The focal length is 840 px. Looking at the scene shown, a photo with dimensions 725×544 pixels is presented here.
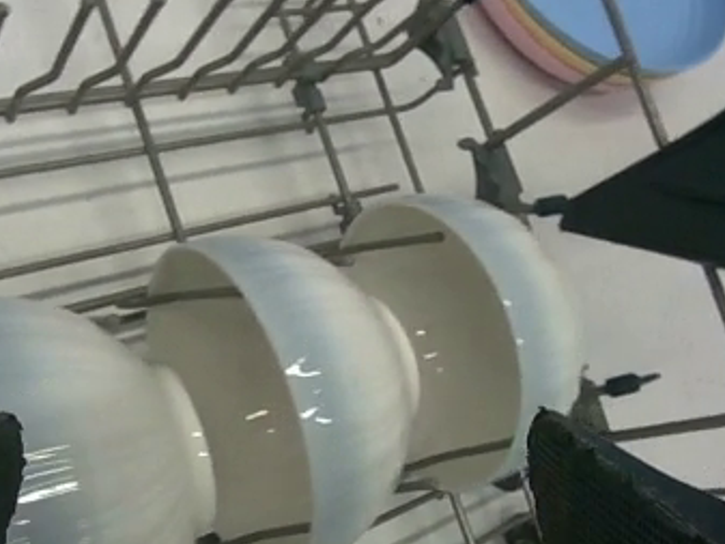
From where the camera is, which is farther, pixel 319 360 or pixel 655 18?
pixel 655 18

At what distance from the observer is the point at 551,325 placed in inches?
11.28

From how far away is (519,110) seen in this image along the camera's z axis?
1.745ft

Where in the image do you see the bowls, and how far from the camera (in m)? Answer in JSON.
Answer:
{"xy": [276, 390], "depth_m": 0.233}

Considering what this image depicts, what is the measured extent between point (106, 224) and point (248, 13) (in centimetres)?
14.4

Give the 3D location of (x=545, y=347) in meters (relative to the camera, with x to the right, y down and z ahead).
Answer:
(0.061, 0.024, 0.284)

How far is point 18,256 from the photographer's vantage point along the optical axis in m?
0.34

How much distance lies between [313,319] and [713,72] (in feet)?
1.75

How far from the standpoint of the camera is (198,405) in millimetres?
249

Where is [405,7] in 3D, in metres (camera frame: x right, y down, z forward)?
(0.024, -0.155, 0.503)

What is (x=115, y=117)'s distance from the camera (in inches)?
14.91

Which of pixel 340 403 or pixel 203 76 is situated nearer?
pixel 340 403

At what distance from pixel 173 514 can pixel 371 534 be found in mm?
192

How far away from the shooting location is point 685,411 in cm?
53.7

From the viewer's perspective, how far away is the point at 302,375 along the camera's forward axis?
22.6 cm

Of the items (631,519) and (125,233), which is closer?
(631,519)

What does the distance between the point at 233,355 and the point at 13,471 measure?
104 millimetres

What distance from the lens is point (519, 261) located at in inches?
11.40
